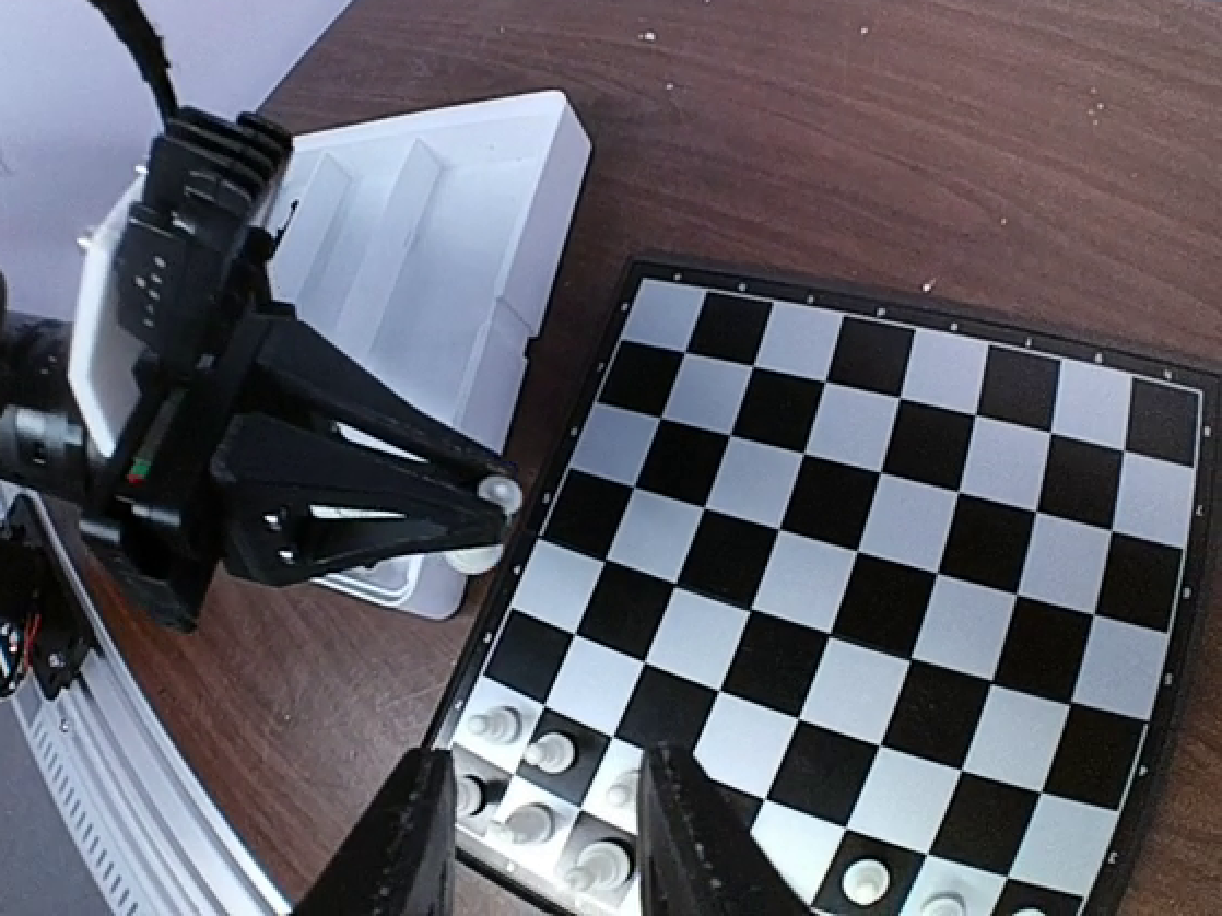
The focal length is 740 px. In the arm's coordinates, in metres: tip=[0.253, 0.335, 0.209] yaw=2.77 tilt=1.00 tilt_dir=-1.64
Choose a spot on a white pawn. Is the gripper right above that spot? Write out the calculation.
White pawn: at (549, 753)
Where the gripper would land: (760, 760)
Offset right in the image ~ -0.079 m
Offset up in the image ~ 0.008 m
Image right, in the arm's axes = (cos(yaw), sin(yaw)) = (cos(2.77), sin(2.77)) = (-0.932, 0.363)
Image up, in the arm's axes = (-sin(yaw), cos(yaw)) = (-0.363, -0.932)
Move = offset right * image right + offset up * image up = -0.079 * (-0.932, 0.363) + 0.008 * (-0.363, -0.932) = (0.071, -0.036) m
New position = tip + move = (0.253, 0.335) + (0.071, -0.036) = (0.324, 0.299) m
Distance to move = sqrt(0.071**2 + (-0.036)**2) = 0.080 m
Lined up (within 0.02 m)? 0.080 >= 0.02, so no
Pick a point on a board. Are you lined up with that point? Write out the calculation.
Board: at (864, 549)
Where the gripper would land: (760, 760)
Offset right in the image ~ 0.046 m
Offset up in the image ~ 0.071 m
Image right, in the arm's axes = (cos(yaw), sin(yaw)) = (cos(2.77), sin(2.77)) = (-0.932, 0.363)
Image up, in the arm's axes = (-sin(yaw), cos(yaw)) = (-0.363, -0.932)
Move = offset right * image right + offset up * image up = 0.046 * (-0.932, 0.363) + 0.071 * (-0.363, -0.932) = (-0.069, -0.049) m
New position = tip + move = (0.253, 0.335) + (-0.069, -0.049) = (0.184, 0.286) m
Distance to move = sqrt((-0.069)**2 + (-0.049)**2) = 0.085 m
Lined up (within 0.02 m)? 0.085 >= 0.02, so no
